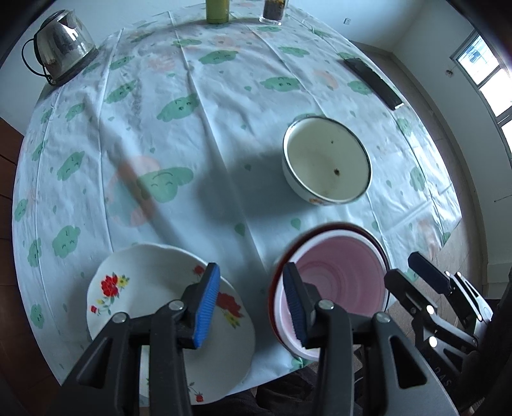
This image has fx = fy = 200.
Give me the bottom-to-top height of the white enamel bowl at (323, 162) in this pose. Its top is 0.046 meters up.
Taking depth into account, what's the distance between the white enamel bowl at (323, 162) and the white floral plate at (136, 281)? About 0.259 meters.
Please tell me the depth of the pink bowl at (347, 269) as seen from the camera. That's 0.179 meters.
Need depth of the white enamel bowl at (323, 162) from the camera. The camera is 0.235 meters from the white enamel bowl at (323, 162).
